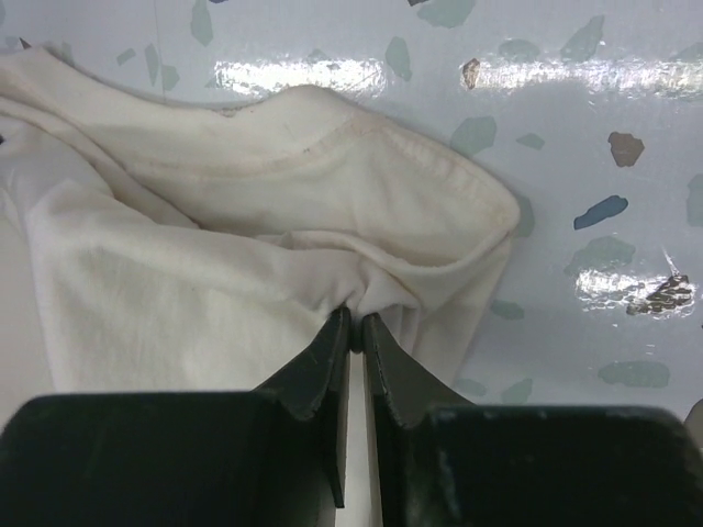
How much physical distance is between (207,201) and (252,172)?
0.025 m

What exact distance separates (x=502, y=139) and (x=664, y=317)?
3.05 inches

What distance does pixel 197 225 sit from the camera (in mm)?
182

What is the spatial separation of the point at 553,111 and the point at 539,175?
0.76 inches

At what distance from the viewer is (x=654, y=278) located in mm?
136

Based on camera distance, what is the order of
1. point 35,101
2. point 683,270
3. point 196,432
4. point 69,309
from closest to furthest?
point 196,432 → point 683,270 → point 69,309 → point 35,101

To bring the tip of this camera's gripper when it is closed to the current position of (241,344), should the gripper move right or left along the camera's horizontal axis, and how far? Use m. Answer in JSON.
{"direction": "left", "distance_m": 0.043}

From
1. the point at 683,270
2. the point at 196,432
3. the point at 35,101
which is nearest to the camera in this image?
the point at 196,432

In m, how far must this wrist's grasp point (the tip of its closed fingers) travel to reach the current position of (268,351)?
0.037

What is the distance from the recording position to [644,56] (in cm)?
12.0

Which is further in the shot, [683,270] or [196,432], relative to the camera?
[683,270]

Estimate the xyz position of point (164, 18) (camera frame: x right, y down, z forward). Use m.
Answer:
(-0.076, -0.098, 0.166)

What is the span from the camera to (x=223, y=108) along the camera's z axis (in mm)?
169

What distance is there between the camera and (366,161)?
148 mm

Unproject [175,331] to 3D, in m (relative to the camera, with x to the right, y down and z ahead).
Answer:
(-0.070, 0.023, 0.162)

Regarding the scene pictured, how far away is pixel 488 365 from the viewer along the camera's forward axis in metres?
0.164

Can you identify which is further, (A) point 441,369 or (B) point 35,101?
(B) point 35,101

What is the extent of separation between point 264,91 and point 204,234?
58 mm

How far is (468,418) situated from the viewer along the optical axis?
3.9cm

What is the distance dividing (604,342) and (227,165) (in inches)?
6.03

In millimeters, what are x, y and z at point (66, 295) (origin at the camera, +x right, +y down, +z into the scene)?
(-104, 9, 152)

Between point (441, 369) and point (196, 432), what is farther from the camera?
point (441, 369)

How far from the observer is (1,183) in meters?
0.180

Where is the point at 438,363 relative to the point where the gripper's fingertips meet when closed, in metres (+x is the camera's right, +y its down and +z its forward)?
(0.031, 0.018, 0.016)

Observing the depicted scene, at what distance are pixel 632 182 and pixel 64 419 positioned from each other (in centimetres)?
14.8

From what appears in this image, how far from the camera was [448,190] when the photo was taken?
14.6cm

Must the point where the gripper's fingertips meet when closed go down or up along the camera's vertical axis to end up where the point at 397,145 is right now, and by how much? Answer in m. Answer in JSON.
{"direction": "up", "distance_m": 0.060}
